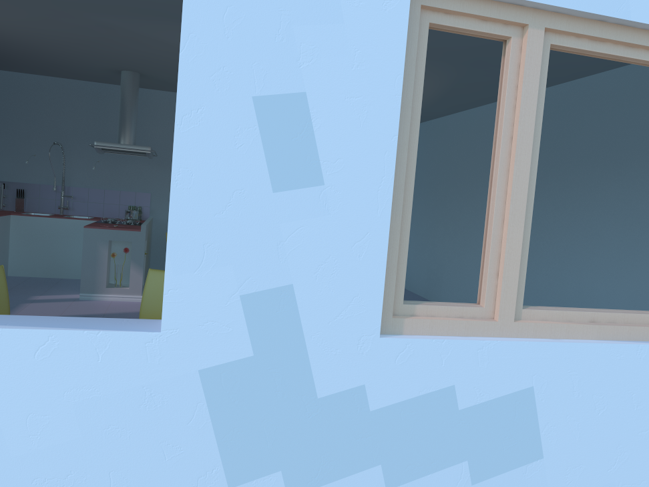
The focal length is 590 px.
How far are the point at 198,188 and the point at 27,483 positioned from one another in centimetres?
107

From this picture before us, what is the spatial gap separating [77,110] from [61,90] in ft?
1.00

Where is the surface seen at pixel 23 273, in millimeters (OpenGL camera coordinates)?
(-3620, -361, -7169)

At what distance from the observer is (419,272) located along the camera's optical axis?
8.44 m

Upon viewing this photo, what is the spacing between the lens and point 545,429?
2.33 metres

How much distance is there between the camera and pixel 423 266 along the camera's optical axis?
8.30 meters

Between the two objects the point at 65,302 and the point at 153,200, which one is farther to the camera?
the point at 153,200

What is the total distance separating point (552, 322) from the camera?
93.3 inches

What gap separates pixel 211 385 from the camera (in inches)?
78.5

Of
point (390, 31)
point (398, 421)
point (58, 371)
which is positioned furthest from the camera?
point (398, 421)

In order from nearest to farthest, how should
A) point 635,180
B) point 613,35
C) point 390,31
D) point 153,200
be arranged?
point 390,31
point 613,35
point 635,180
point 153,200

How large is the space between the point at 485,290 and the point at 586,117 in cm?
352

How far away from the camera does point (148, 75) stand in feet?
22.8

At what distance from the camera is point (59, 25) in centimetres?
507

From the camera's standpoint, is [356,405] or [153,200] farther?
[153,200]

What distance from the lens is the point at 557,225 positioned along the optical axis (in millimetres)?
5224

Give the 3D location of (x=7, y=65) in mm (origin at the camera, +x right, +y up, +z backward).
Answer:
(-3767, 2120, -7082)

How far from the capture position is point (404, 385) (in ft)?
7.11

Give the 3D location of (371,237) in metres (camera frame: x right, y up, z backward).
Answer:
(0.17, 0.02, -2.09)

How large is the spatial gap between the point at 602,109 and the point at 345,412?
403cm

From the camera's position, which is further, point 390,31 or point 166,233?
point 166,233

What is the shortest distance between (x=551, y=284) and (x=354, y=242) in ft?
12.1

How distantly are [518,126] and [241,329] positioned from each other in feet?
4.21
